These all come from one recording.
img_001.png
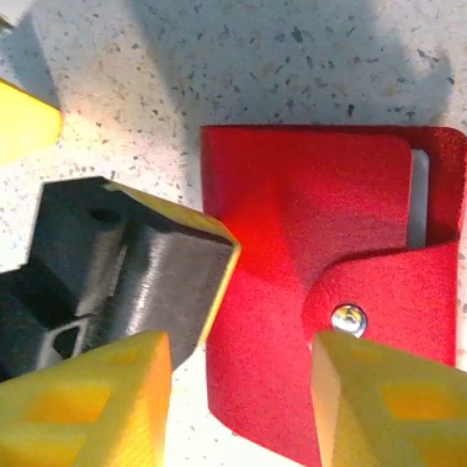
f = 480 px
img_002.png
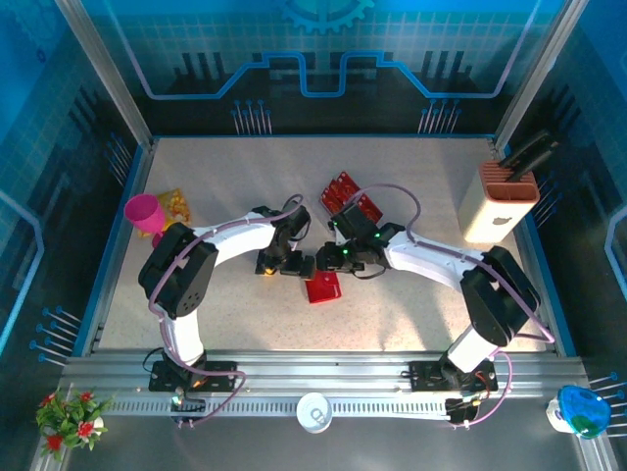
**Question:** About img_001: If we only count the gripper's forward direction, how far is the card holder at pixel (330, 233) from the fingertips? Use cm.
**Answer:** approximately 4.9 cm

